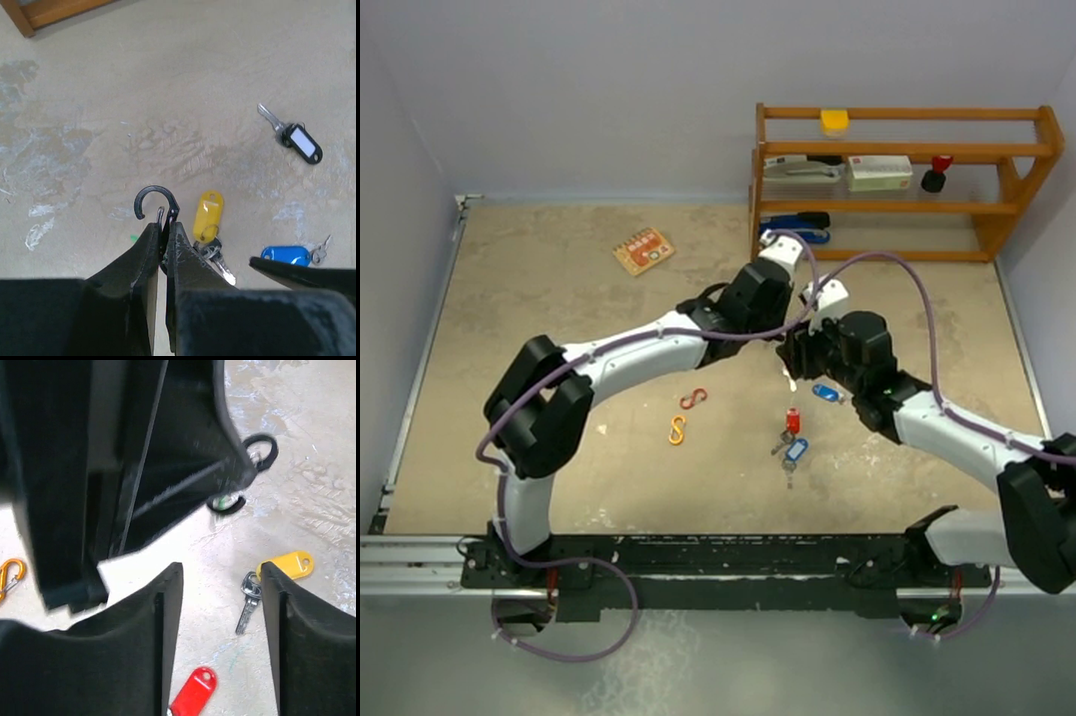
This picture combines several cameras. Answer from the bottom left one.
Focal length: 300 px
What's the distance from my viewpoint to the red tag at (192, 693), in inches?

about 9.3 inches

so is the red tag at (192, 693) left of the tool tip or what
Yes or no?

yes

